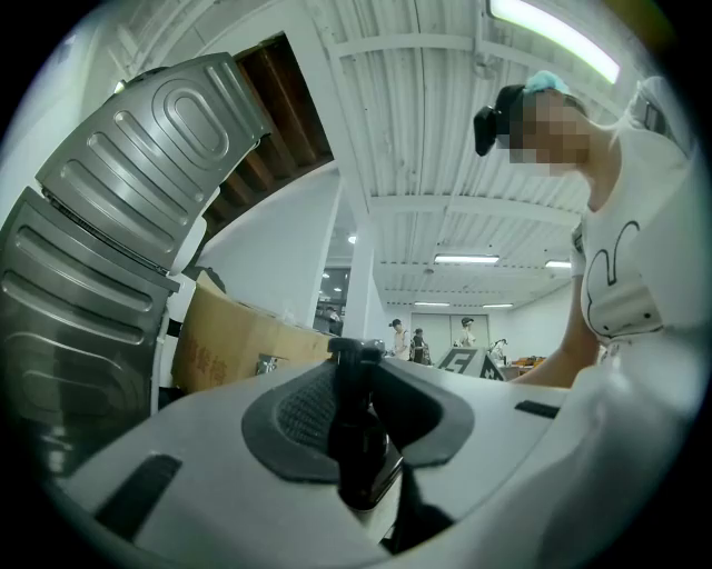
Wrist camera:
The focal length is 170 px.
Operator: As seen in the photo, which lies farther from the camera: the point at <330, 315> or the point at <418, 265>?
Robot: The point at <418, 265>.
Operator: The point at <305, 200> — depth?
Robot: Approximately 5.1 feet.
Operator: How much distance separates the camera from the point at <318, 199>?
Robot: Approximately 5.0 feet.
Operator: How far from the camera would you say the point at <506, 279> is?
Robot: Approximately 11.6 feet.
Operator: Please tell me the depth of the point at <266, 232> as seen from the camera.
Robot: Approximately 4.9 feet.
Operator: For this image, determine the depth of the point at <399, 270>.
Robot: Approximately 13.2 feet.
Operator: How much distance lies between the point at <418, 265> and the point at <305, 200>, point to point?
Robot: Approximately 9.7 feet.
